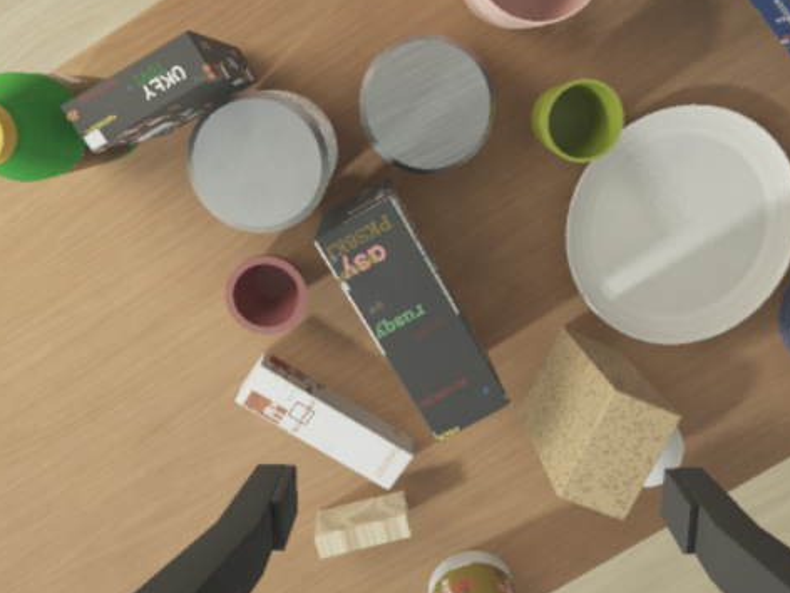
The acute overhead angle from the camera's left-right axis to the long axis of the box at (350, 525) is 13°.
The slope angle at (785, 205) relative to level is 26°.
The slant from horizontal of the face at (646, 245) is 0°.
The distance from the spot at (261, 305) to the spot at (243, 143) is 14.5 cm.
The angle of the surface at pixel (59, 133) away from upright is 22°.
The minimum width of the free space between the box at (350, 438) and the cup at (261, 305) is 2.9 cm.
